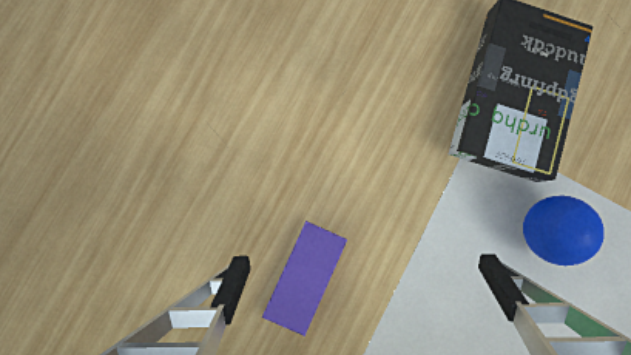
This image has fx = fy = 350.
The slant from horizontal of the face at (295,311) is 0°.
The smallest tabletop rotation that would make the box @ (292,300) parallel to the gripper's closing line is 66°.
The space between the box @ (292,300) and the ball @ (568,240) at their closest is 9.3 centimetres.
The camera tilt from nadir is 5°.
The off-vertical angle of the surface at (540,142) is 90°.
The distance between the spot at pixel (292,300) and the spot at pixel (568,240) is 13.7 centimetres.
